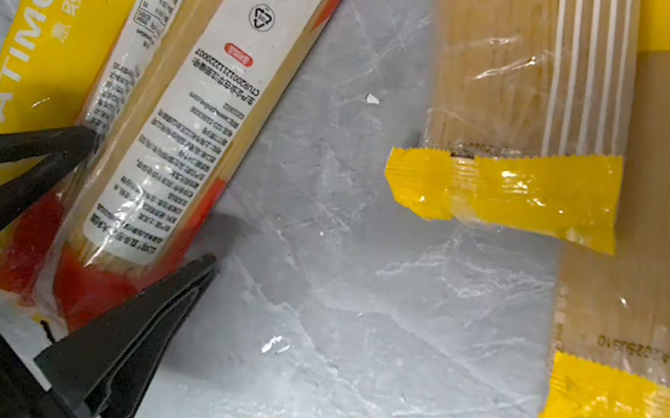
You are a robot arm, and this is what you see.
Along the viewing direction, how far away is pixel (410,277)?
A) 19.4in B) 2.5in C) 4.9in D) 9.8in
D

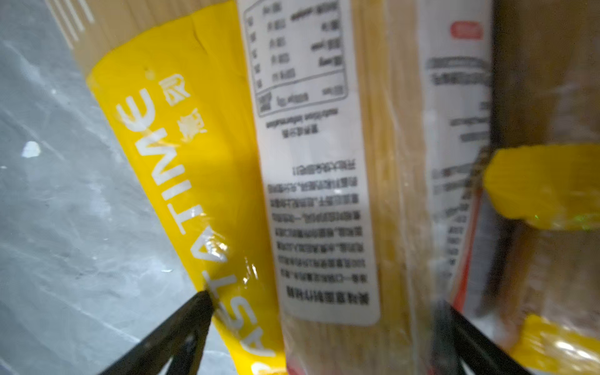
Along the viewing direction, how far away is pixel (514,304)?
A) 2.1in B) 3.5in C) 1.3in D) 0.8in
B

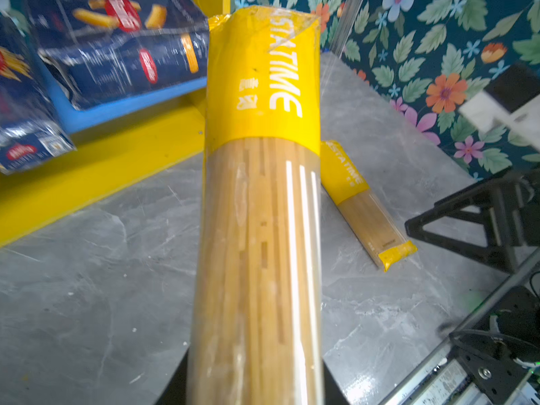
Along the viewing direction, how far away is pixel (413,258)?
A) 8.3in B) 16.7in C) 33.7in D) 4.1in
B

